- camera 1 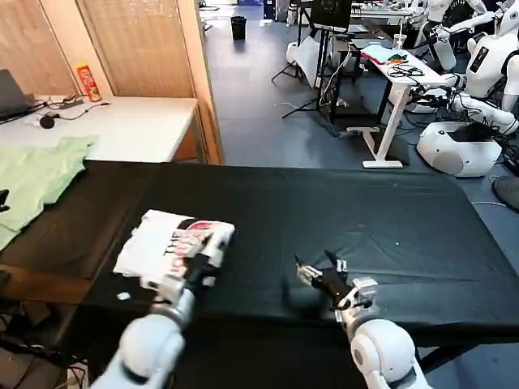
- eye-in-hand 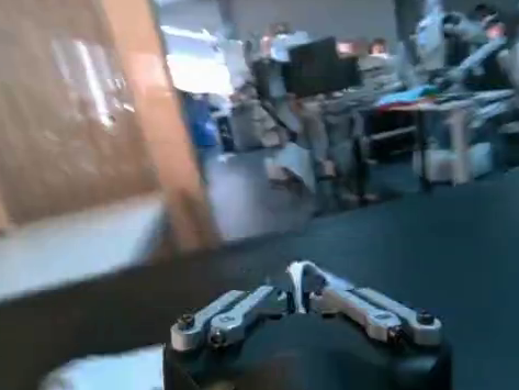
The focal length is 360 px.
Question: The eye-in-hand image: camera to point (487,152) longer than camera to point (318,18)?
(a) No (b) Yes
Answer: (a) No

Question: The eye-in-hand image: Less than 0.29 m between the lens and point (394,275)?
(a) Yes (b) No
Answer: (b) No

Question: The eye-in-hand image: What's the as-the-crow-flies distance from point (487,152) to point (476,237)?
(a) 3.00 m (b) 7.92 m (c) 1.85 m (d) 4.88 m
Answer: (a) 3.00 m

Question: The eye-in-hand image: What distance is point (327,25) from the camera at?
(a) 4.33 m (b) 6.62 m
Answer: (b) 6.62 m

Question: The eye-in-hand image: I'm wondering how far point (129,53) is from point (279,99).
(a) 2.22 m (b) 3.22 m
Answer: (a) 2.22 m

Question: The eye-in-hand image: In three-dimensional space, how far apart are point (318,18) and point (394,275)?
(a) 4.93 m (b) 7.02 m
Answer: (b) 7.02 m

